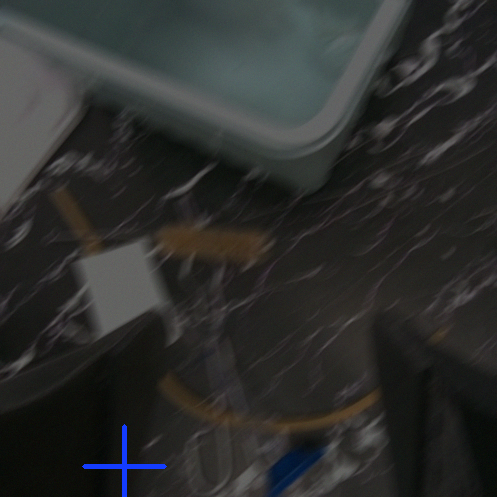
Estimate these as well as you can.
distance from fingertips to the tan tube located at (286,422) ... 9 inches
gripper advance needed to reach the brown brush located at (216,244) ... 7 inches
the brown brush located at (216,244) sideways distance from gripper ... 2 inches to the left
